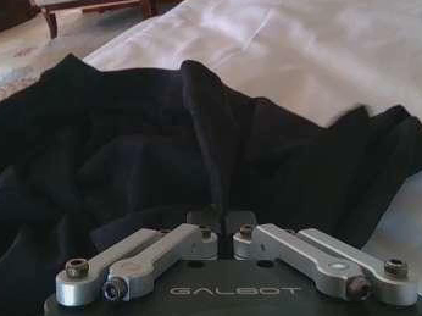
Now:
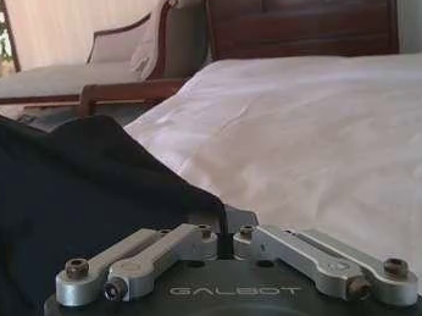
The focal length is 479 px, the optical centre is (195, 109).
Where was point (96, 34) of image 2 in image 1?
out of view
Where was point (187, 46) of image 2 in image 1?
out of view
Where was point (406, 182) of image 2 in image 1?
out of view
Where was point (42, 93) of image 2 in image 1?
out of view
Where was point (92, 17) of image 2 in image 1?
out of view
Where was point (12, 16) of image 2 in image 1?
out of view
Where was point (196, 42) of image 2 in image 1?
out of view
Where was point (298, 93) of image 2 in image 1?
out of view
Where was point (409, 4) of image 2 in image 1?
out of view
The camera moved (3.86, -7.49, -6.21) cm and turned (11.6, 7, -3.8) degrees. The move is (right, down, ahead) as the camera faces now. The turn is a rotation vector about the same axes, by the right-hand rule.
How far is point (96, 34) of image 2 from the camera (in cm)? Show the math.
Match in image 1: out of view, so can't triangulate
Depth ≈ 393.2 cm
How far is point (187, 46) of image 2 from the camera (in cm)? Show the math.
Match in image 1: out of view, so can't triangulate
Depth ≈ 322.8 cm
